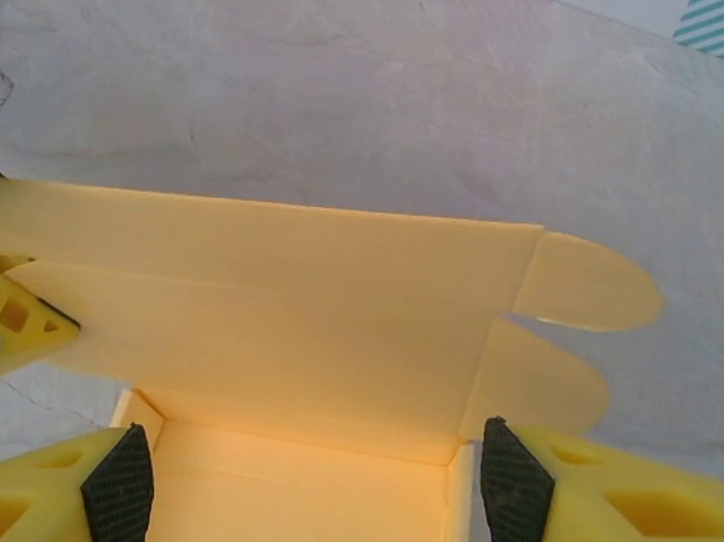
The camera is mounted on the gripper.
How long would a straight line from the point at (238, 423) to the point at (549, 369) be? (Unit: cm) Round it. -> roughly 15 cm
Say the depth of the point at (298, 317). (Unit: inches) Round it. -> roughly 7 in
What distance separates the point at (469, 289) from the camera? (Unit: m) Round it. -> roughly 0.16 m
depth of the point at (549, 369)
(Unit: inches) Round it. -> roughly 7 in
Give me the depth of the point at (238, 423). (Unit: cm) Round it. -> roughly 28 cm
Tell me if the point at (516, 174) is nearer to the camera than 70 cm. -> yep
